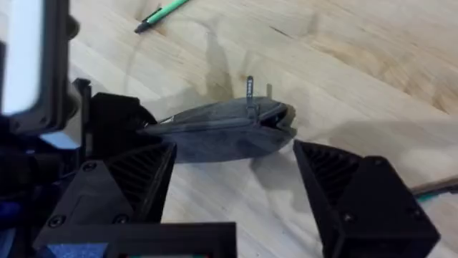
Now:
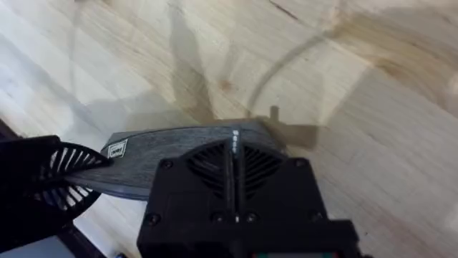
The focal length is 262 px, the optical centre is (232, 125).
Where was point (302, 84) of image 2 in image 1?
[292, 71]
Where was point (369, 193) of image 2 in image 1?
[340, 135]
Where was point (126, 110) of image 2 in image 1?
[167, 105]
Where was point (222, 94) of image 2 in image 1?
[241, 83]
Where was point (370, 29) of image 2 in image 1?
[326, 37]
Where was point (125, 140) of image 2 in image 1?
[172, 117]
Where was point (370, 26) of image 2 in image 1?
[326, 36]
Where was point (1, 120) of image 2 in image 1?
hidden
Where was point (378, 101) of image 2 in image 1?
[336, 75]
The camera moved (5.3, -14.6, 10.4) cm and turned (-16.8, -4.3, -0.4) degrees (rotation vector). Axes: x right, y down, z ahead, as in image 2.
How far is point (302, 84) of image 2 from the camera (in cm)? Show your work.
In image 1: (292, 71)
Lens distortion: small
Corrected for the turn = (292, 71) rotated by (16.8, 4.3, 0.4) degrees = (322, -19)
Shift in y = -19 − 84 = -103 px
Pixels from centre = -19 − 125 = -144 px
Depth = (focal length × move down − pixels from centre × move ahead) / shift = (262 × (-14.6) − (-144) × 10.4) / (-103) = (-3825.2 − (-1497.6)) / (-103) = -2327.6 / (-103) = 22.6 cm
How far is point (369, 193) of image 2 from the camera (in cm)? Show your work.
In image 1: (340, 135)
Lens distortion: small
Corrected for the turn = (340, 135) rotated by (16.8, 4.3, 0.4) degrees = (368, 56)
Shift in y = 56 − 193 = -137 px
Pixels from centre = 56 − 125 = -69 px
Depth = (focal length × move down − pixels from centre × move ahead) / shift = (262 × (-14.6) − (-69) × 10.4) / (-137) = (-3825.2 − (-717.6)) / (-137) = -3107.6 / (-137) = 22.7 cm
